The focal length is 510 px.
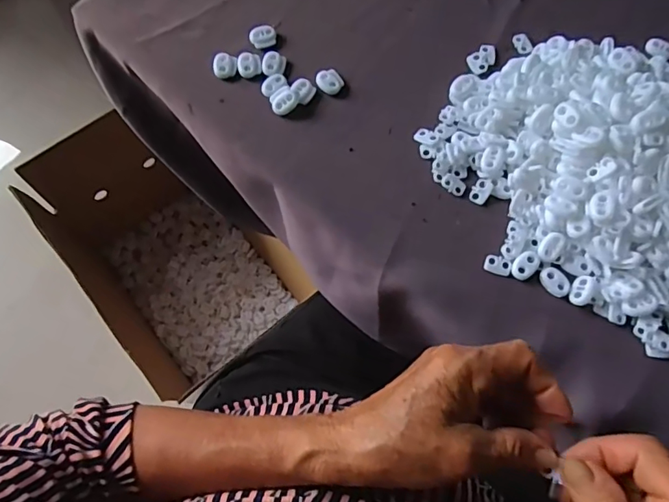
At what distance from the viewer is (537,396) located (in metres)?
0.276

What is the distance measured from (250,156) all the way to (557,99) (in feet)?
0.754

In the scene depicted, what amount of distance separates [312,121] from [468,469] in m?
0.273

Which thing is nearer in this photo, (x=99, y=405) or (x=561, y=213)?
(x=99, y=405)

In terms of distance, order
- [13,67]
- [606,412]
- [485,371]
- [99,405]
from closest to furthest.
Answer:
1. [485,371]
2. [99,405]
3. [606,412]
4. [13,67]

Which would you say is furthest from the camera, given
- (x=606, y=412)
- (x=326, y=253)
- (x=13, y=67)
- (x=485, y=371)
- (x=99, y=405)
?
(x=13, y=67)

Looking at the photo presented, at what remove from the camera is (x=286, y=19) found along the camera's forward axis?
42.8 centimetres

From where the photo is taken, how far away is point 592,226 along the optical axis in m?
0.367

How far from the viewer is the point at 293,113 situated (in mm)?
403

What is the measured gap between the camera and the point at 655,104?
0.371 m

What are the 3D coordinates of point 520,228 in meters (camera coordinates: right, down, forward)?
(0.135, -0.017, 0.384)

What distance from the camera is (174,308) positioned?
33.09 inches

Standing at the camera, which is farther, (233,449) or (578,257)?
(578,257)

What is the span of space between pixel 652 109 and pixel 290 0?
0.953 ft

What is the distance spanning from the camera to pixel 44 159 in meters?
0.627

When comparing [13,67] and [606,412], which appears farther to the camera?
[13,67]

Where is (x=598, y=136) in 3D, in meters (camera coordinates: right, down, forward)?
(0.178, -0.078, 0.360)

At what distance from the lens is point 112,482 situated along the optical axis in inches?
10.71

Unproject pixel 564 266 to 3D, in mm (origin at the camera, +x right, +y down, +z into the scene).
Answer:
(164, 11, 378)

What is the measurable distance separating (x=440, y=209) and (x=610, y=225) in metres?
0.112

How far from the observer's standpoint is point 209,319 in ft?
2.747

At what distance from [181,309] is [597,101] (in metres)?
0.676

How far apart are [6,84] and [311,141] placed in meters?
1.273
